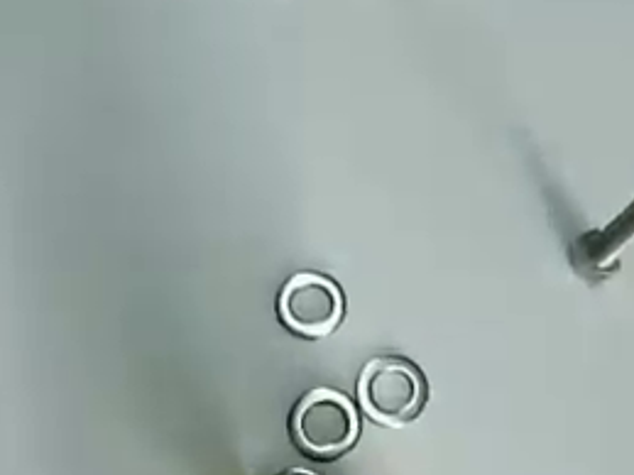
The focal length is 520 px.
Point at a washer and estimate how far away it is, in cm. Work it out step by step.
Pixel: (387, 363)
Edge pixels: (392, 356), (392, 427)
Size in the image = 427 − 356 = 71 px
True size ≈ 1.9 cm
Depth = focal length × true size / size in the image = 520 × 1.9 / 71 = 13.9 cm
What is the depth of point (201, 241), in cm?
14.9
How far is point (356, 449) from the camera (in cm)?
12.6
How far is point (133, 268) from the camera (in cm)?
14.7
